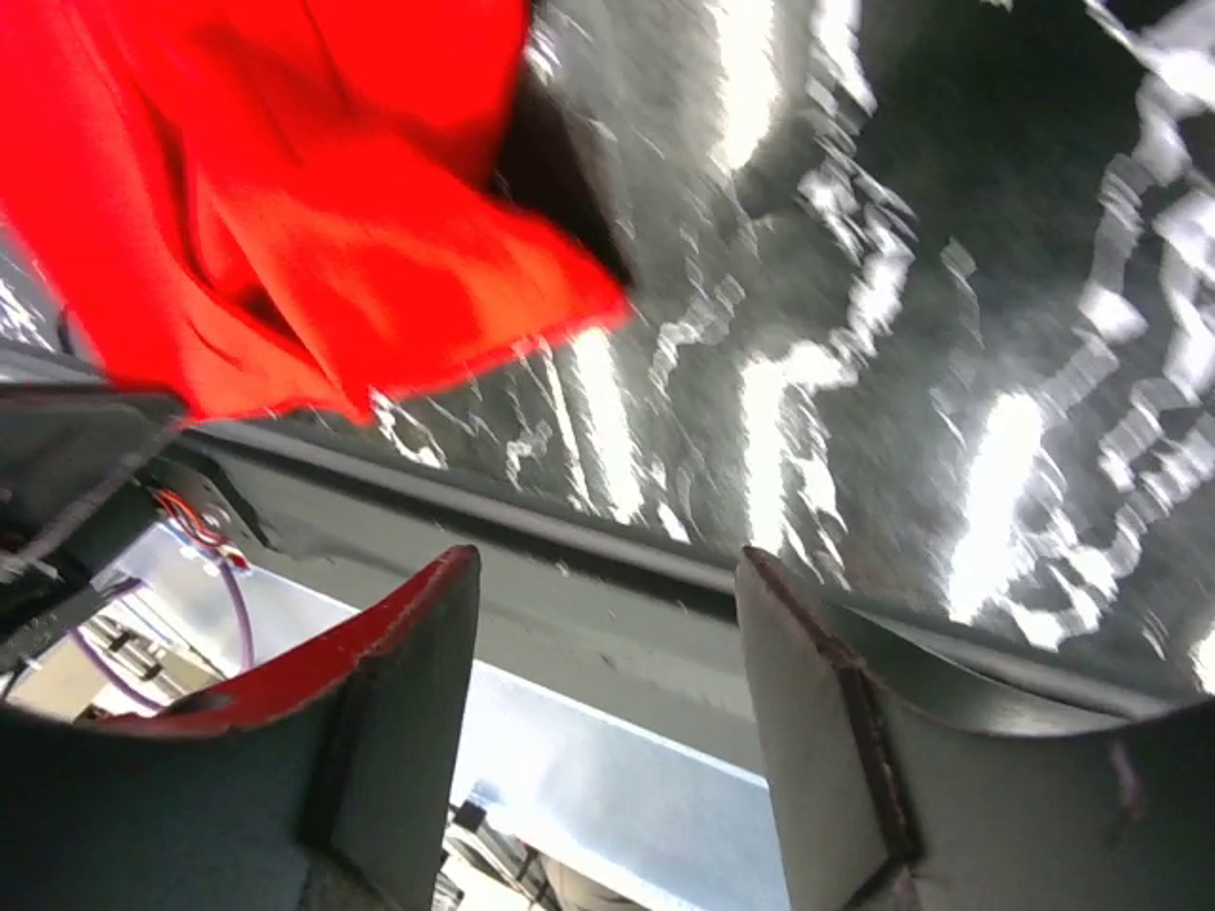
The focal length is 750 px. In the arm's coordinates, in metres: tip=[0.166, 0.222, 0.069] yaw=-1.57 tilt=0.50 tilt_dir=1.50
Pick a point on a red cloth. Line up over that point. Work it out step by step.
Red cloth: pixel (242, 181)
Going straight down, the gripper lands at: (722, 384)
Gap right in the picture ≈ -0.097 m
Gap up in the picture ≈ 0.049 m
Picture right, in the arm's axes = (cos(yaw), sin(yaw)) = (cos(-1.57), sin(-1.57)) = (0.001, -1.000)
Picture up, in the arm's axes = (-sin(yaw), cos(yaw)) = (1.000, 0.001)
Move = gap right * picture right + gap up * picture up = -0.097 * (0.001, -1.000) + 0.049 * (1.000, 0.001) = (0.049, 0.097) m
Goal = tip + move = (0.166, 0.222) + (0.049, 0.097) = (0.215, 0.319) m
Length of the move = sqrt(0.049^2 + 0.097^2) = 0.109 m
Lined up before the move (within 0.02 m)? 0.109 >= 0.02, so no
